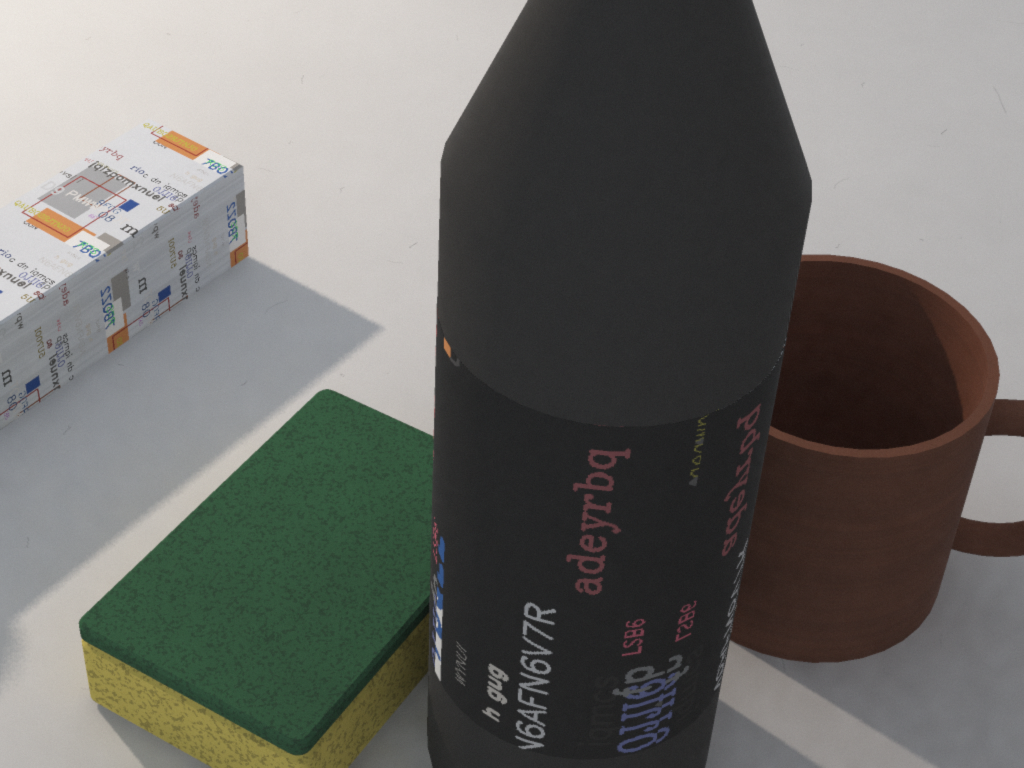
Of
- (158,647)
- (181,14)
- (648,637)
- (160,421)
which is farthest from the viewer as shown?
(181,14)

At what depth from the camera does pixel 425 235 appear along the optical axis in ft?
2.194

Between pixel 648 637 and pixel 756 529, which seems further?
pixel 756 529

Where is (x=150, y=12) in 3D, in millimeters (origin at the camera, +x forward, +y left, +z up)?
(772, 149, 153)

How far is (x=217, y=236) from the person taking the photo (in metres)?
0.634

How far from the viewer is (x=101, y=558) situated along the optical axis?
547mm

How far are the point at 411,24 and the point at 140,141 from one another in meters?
0.176

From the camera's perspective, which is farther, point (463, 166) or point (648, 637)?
point (648, 637)

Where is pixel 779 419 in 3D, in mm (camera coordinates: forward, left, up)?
(577, -82, -11)

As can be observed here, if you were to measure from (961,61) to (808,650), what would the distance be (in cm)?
33.8

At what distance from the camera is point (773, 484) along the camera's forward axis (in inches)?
19.28

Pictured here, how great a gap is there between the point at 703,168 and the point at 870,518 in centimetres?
17.0

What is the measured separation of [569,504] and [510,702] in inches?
2.82

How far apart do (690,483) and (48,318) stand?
262mm

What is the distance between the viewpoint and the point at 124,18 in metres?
0.768

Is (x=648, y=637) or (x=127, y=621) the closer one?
(x=648, y=637)

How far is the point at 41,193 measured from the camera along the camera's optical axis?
61.1cm

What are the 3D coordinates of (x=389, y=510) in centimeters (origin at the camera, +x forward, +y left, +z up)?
(52.2, 3.4, -3.5)

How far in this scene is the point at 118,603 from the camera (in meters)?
0.492

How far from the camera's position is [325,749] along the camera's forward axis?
47.5 centimetres

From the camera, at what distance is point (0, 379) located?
57.3cm

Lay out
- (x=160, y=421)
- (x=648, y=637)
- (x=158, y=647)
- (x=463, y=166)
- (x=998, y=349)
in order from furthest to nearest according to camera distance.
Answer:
(x=998, y=349), (x=160, y=421), (x=158, y=647), (x=648, y=637), (x=463, y=166)
